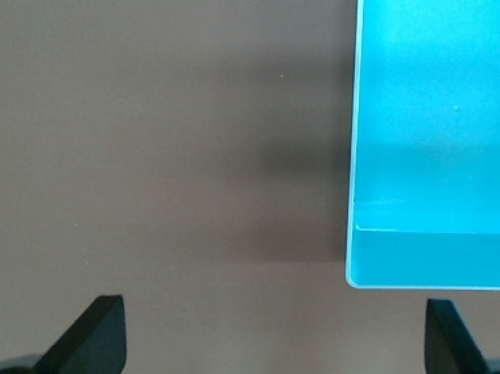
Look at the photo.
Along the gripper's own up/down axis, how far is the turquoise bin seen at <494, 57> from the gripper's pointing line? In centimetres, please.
8.8 up
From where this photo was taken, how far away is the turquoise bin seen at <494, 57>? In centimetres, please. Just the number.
53.9
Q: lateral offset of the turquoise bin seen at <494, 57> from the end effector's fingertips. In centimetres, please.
20.4 to the right
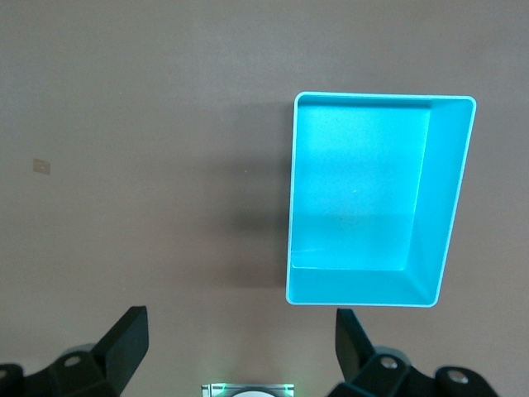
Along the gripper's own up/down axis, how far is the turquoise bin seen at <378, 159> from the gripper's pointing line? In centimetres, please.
8.4 up
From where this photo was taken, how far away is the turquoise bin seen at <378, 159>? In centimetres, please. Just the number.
54.0
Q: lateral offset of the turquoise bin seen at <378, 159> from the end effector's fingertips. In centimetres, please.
20.5 to the right
